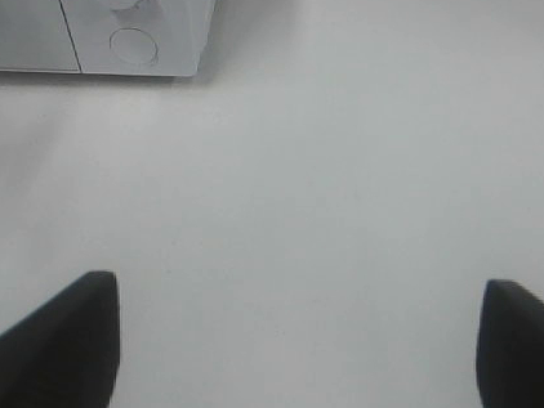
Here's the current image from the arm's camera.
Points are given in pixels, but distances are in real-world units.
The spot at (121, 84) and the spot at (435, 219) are 11.0 in apart.
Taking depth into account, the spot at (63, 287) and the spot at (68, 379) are 13.3 in apart.
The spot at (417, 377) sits 14.8 in from the camera.
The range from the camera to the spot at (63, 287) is 16.4 in.
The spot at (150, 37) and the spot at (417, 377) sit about 12.1 in from each other.
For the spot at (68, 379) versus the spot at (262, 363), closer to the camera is the spot at (68, 379).
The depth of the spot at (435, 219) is 17.7 in.
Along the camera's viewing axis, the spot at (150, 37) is 19.3 in out.
